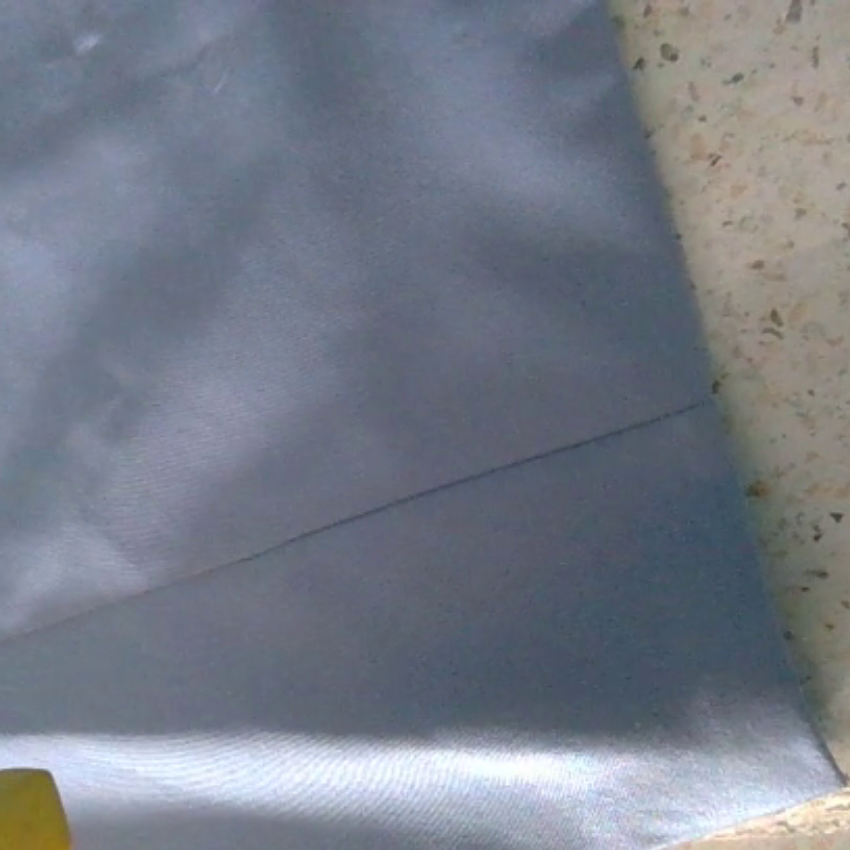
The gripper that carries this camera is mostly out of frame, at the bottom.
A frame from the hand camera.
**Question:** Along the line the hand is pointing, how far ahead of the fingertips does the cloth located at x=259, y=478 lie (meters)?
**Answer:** 0.093 m.

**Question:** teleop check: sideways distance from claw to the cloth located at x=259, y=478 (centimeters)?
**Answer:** 4.4 cm left.

